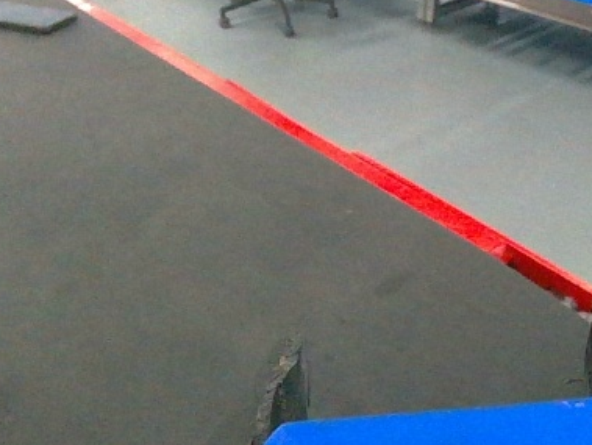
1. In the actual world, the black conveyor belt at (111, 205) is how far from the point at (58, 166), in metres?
They're about 0.111 metres apart.
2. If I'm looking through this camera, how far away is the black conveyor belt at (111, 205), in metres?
The camera is 0.684 metres from the black conveyor belt at (111, 205).
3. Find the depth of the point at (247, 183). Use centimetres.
Around 71.0 centimetres.
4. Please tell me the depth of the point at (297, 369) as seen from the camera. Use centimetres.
About 8.8 centimetres.
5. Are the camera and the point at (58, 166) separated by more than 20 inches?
yes
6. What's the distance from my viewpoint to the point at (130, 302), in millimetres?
Roughly 560 millimetres from the viewpoint.
